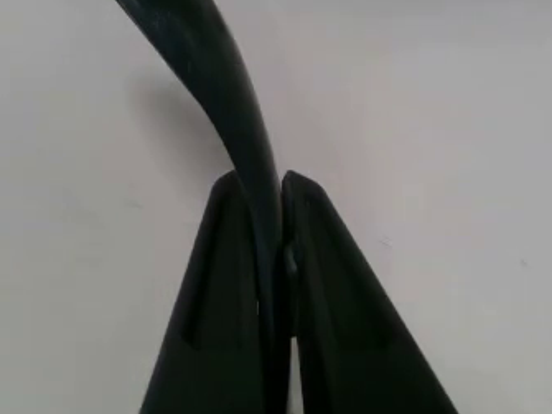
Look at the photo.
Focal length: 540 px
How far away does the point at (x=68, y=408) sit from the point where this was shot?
14.4 cm, roughly.
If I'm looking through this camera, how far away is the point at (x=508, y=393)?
It's 17.5 cm away.
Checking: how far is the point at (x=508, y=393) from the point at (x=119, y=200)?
Straight line: 13.7 cm.
